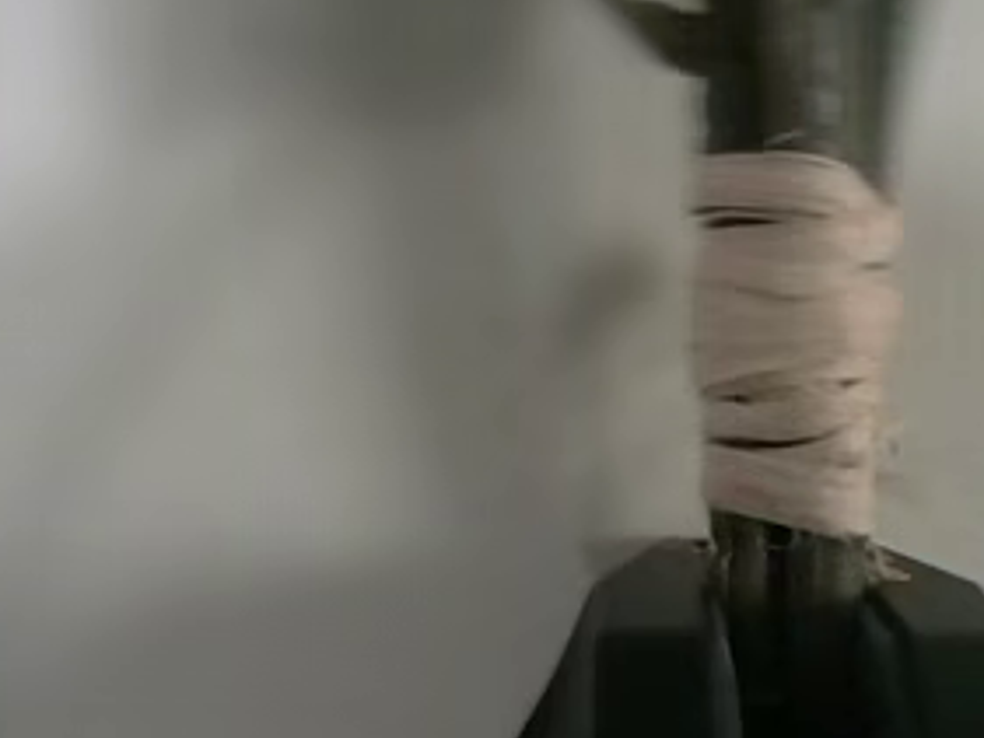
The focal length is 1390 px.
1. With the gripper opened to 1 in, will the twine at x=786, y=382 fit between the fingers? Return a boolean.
true
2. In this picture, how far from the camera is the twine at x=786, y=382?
8.8 cm
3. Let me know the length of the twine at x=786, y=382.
2.3 cm
